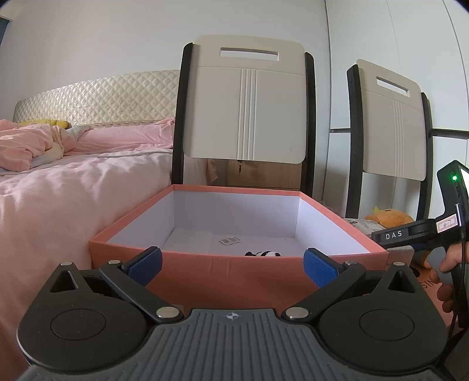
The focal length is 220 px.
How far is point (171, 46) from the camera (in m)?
1.165
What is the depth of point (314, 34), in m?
1.155
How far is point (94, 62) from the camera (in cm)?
114.7
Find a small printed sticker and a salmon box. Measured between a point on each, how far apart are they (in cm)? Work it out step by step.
Small printed sticker: pixel (227, 241), depth ≈ 47.3 cm
Salmon box: pixel (204, 229), depth ≈ 50.5 cm
Gap across the image ≈ 5.8 cm
Depth gap = 50.5 − 47.3 = 3.2 cm
Straight-line distance = √(gap across the image² + depth gap²) = √(5.8² + 3.2²) = 6.6 cm
